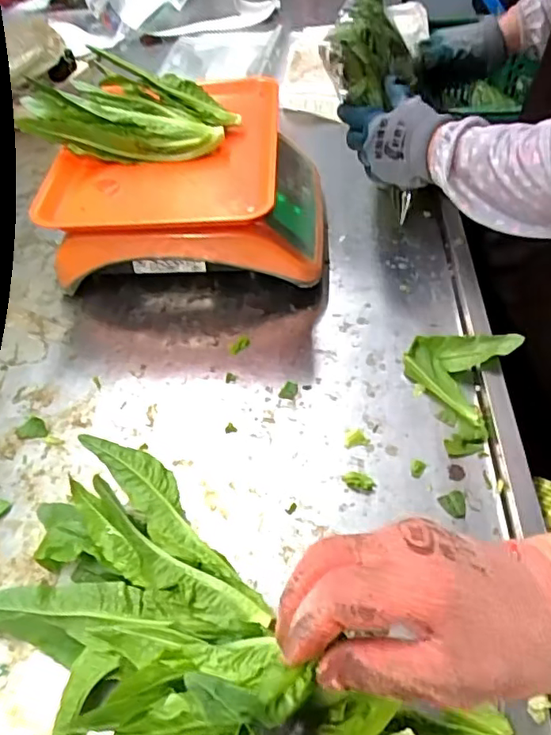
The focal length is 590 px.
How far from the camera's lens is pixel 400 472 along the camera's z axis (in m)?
0.50

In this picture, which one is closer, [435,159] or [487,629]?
[487,629]

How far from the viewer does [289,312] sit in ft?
2.06

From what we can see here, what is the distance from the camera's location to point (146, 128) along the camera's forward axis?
59.7 cm

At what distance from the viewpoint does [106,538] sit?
1.397 ft

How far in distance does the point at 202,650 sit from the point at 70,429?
295mm

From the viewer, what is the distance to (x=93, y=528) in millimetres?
435

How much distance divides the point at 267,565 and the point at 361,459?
12.1 cm

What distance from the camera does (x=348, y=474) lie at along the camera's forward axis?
0.50 meters

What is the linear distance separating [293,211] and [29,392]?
0.34 meters

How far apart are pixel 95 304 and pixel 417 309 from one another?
35.2 centimetres

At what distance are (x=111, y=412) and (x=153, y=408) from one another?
4.1 cm

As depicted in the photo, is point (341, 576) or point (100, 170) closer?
point (341, 576)

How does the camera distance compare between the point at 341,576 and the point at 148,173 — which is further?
the point at 148,173

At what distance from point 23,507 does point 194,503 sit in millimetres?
144

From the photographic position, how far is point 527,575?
258 mm

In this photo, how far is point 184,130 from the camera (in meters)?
0.60

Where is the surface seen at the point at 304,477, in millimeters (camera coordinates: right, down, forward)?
(24, 93, 494)

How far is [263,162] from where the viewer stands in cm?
60.4

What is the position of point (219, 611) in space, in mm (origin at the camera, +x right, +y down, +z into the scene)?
(-37, 163, 391)

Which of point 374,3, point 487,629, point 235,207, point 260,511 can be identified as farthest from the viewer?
point 374,3

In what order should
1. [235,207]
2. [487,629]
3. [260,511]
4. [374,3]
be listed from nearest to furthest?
1. [487,629]
2. [260,511]
3. [235,207]
4. [374,3]

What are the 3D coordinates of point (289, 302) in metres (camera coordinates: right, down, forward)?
(0.015, -0.070, 0.631)
